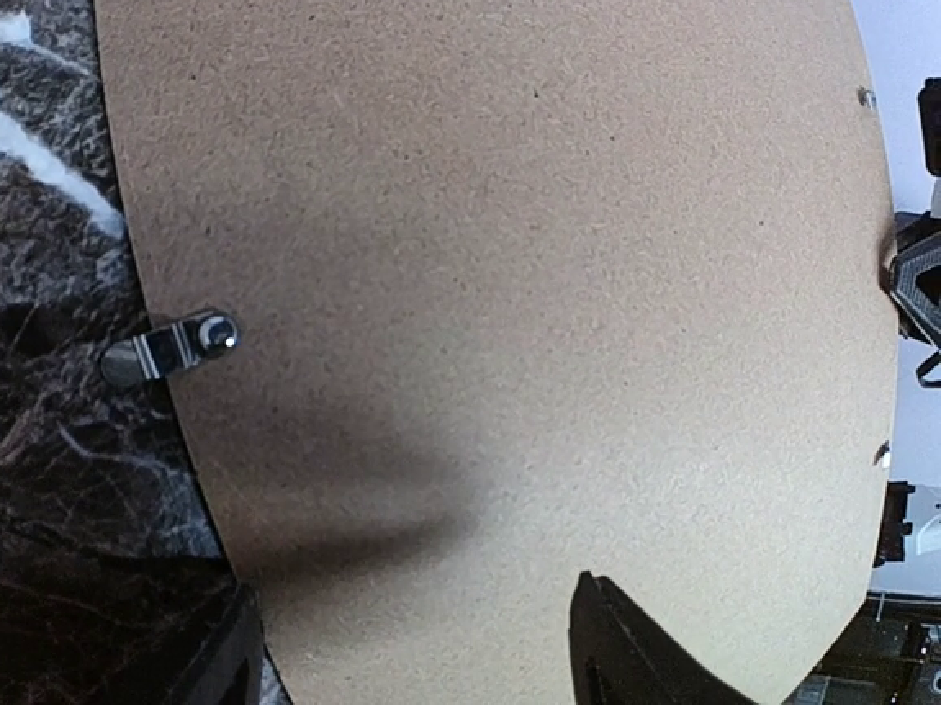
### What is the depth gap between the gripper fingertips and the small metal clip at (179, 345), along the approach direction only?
Around 1.4 cm forward.

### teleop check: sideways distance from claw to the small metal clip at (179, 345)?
Around 3.9 cm left.

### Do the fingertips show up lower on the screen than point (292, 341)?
Yes.

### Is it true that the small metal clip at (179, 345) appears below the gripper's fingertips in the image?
No.

